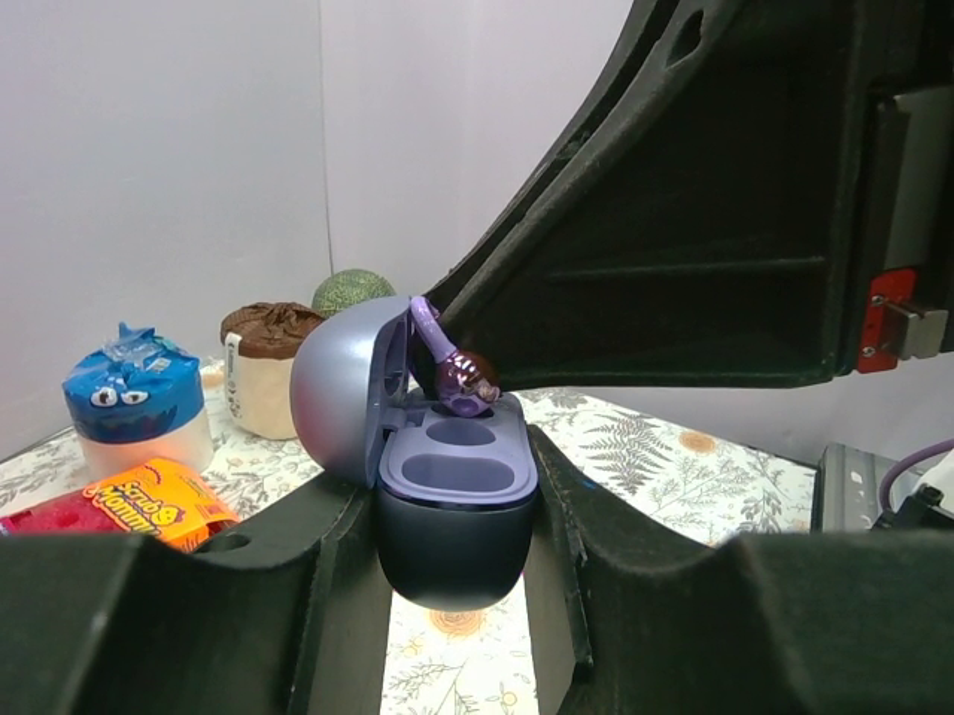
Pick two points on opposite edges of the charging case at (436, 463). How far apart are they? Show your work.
Real size ≈ 5.3 cm
Edges: (340, 313), (513, 584)
Size in the image = √((513 − 340)² + (584 − 313)²) = 322 px
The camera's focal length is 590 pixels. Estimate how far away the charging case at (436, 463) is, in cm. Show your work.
Distance = focal length × real size ÷ size in the image = 590 × 5.3 ÷ 322 = 9.7 cm
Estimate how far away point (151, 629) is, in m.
0.03
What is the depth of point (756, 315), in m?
0.11
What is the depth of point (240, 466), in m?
0.59
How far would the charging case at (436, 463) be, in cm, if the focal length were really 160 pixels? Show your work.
Distance = focal length × real size ÷ size in the image = 160 × 5.3 ÷ 322 = 2.6 cm
